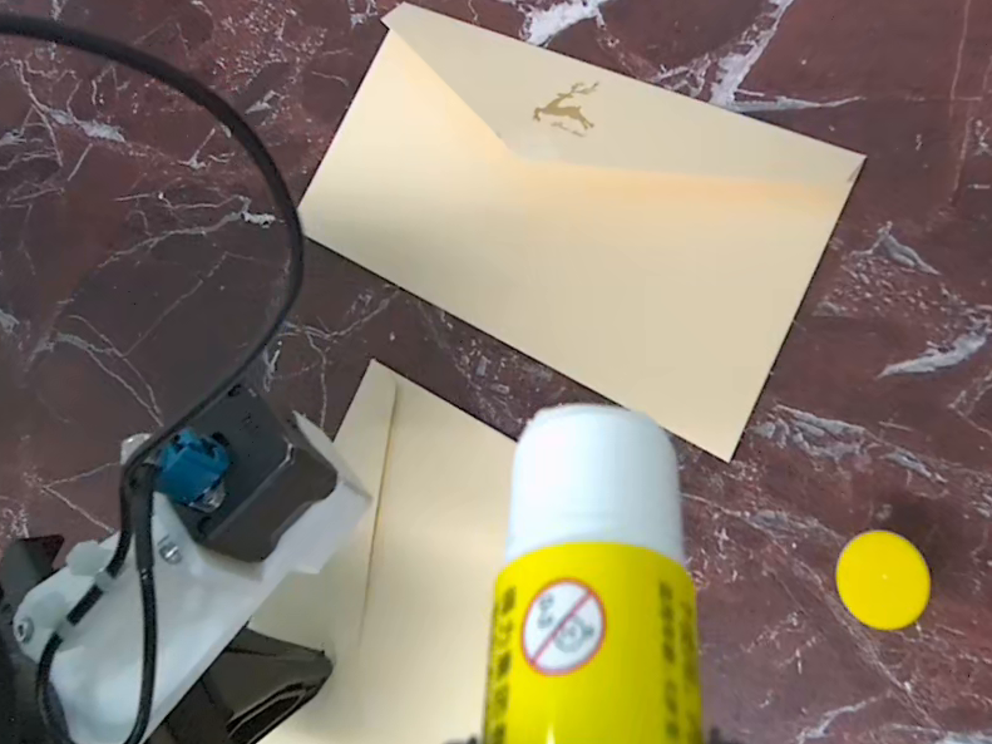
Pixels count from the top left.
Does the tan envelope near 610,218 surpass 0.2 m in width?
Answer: No
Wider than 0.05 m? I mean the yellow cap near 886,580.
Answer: No
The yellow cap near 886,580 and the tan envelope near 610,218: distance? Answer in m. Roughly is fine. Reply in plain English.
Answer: That's roughly 0.15 m.
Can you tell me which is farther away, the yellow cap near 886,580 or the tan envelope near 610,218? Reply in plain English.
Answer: The tan envelope is further away.
